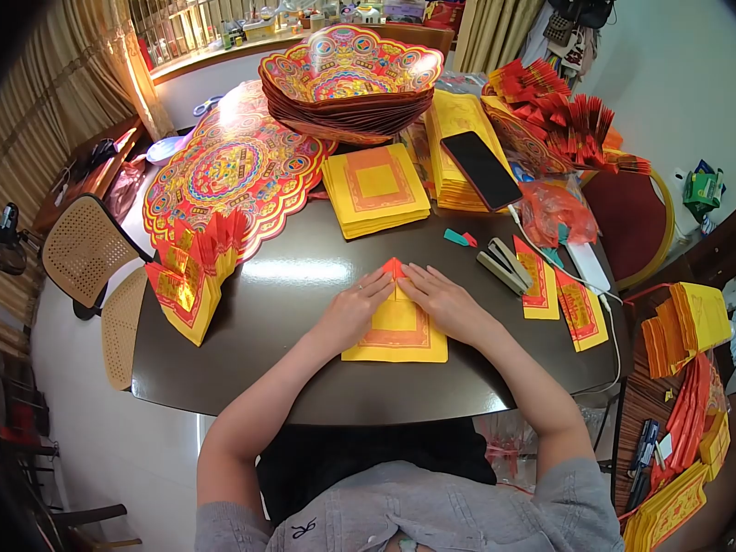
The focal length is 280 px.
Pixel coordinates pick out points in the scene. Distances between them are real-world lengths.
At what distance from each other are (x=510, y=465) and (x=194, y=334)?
1.180 meters

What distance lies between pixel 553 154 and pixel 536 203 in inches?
4.93

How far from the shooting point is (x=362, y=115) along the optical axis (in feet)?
1.454

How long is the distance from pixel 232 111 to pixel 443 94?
1375 millimetres

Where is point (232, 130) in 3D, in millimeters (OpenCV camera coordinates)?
(-368, -385, 620)

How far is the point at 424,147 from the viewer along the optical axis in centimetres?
58.7

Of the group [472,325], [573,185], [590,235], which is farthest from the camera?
[573,185]

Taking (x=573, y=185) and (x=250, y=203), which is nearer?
(x=250, y=203)

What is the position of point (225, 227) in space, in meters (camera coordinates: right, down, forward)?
(-0.257, -0.087, 0.457)

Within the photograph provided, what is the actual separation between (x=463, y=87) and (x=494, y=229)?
0.560 metres

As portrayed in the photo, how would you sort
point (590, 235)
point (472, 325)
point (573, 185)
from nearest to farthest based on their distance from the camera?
point (472, 325) → point (590, 235) → point (573, 185)

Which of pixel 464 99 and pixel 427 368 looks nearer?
pixel 427 368

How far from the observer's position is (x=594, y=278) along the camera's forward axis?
445mm

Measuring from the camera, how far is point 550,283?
45.1 centimetres

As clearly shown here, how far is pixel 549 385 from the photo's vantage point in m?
0.310

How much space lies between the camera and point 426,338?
414 millimetres

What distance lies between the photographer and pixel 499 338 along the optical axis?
358 millimetres

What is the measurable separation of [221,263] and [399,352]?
0.318 m

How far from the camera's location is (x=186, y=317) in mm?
405

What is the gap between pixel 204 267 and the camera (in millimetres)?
388

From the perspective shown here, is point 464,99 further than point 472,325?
Yes

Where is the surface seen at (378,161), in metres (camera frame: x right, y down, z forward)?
(0.018, -0.227, 0.532)

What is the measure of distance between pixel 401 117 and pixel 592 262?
494mm
